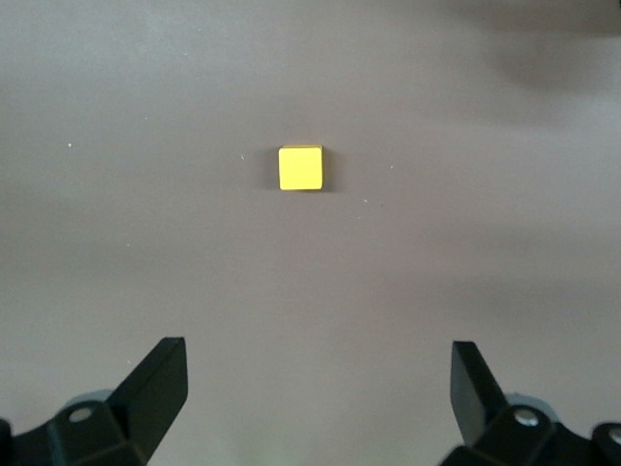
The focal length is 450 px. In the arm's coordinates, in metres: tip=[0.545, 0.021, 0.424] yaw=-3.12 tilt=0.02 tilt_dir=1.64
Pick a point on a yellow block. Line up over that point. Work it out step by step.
Yellow block: pixel (299, 161)
Where the gripper would land: (341, 187)
Gap right in the image: about -0.048 m
Gap up in the image: about 0.038 m
Image right, in the arm's axes = (cos(yaw), sin(yaw)) = (cos(-3.12), sin(-3.12)) = (-1.000, -0.022)
Image up, in the arm's axes = (-sin(yaw), cos(yaw)) = (0.022, -1.000)
Move = gap right * image right + gap up * image up = -0.048 * (-1.000, -0.022) + 0.038 * (0.022, -1.000) = (0.049, -0.037) m
Target = tip + move = (0.545, 0.021) + (0.049, -0.037) = (0.594, -0.016) m
Distance to move = sqrt(0.049^2 + (-0.037)^2) = 0.061 m
Lined up before moving (within 0.02 m)? 0.061 >= 0.02, so no
